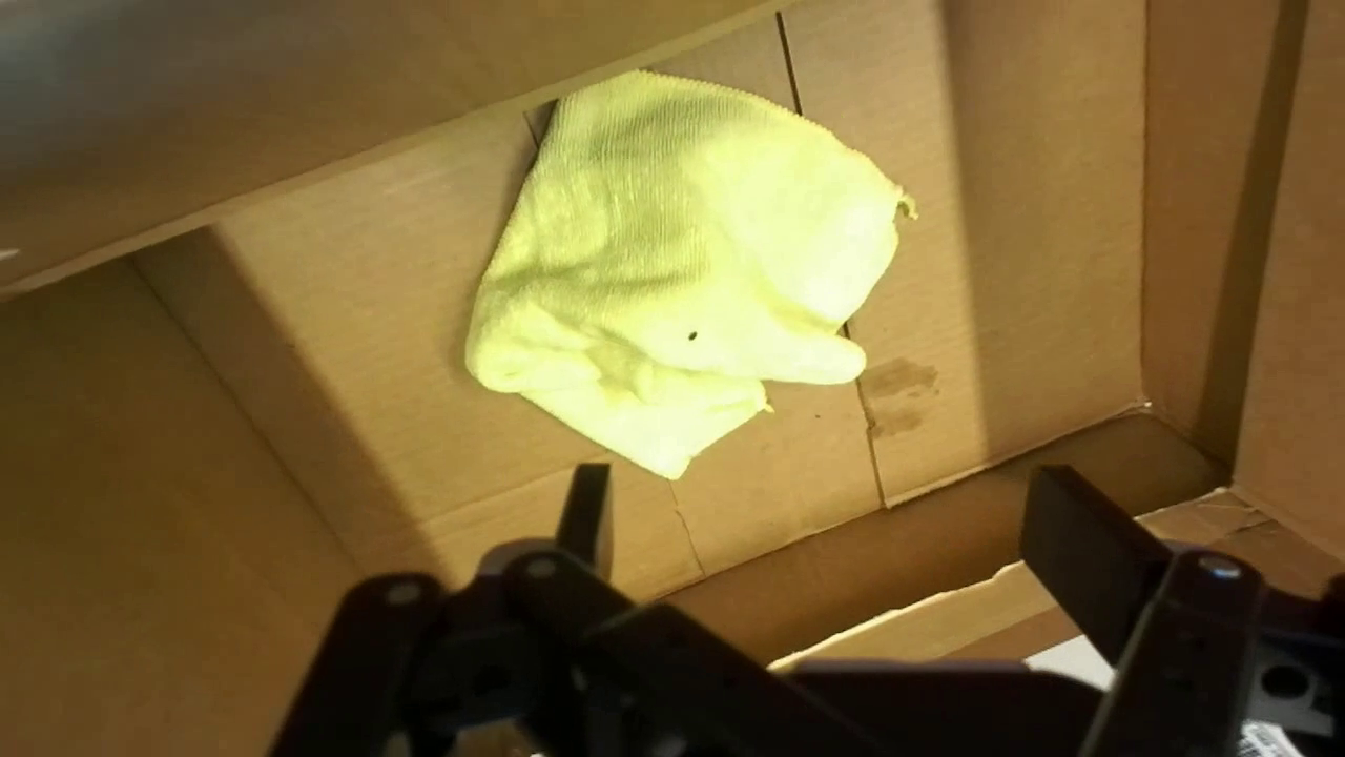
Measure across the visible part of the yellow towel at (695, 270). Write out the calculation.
Physical size ≈ 15.7 cm
Edge pixels: (617, 452), (768, 102)
Size in the image = √((768 − 617)² + (452 − 102)²) = 381 px
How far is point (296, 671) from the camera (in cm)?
29.6
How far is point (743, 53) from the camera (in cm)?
31.0
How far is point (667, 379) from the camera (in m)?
0.302
